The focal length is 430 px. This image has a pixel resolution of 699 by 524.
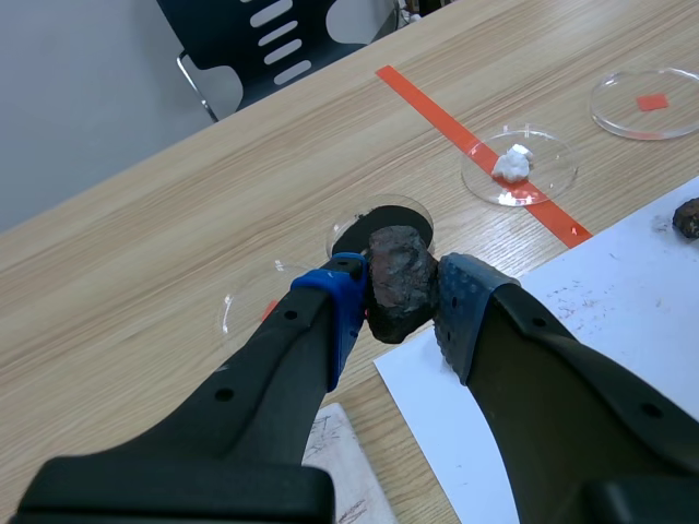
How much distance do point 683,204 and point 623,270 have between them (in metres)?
0.062

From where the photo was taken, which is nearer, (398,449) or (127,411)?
(398,449)

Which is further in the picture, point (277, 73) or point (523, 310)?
point (277, 73)

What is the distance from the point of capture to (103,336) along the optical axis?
1.227ft

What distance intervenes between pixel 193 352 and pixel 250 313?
5.3cm

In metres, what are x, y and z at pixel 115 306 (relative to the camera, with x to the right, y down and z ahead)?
(-0.219, 0.033, 0.392)

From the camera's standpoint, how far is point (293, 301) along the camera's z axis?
0.113 meters

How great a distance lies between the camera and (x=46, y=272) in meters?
0.446

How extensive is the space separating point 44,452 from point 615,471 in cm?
38.8

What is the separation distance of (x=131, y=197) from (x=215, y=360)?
10.32 inches

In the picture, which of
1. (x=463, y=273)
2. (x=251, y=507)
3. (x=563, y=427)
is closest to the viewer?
(x=251, y=507)

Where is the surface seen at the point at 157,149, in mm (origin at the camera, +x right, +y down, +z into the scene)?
(-484, -301, 1057)

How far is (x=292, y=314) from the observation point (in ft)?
0.355

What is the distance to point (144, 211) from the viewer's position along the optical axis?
1.520 ft

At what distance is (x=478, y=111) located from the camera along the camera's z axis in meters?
0.421

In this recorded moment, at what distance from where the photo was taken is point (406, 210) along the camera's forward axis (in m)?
0.364

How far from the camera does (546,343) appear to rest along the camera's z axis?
9.3cm

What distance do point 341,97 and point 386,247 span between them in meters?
0.397

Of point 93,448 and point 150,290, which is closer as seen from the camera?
point 93,448

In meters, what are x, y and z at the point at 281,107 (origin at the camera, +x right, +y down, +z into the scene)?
(-0.087, -0.196, 0.514)

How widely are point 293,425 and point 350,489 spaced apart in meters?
0.168

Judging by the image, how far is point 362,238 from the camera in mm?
360

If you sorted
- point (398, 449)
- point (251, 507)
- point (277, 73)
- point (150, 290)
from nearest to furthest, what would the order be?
1. point (251, 507)
2. point (398, 449)
3. point (150, 290)
4. point (277, 73)
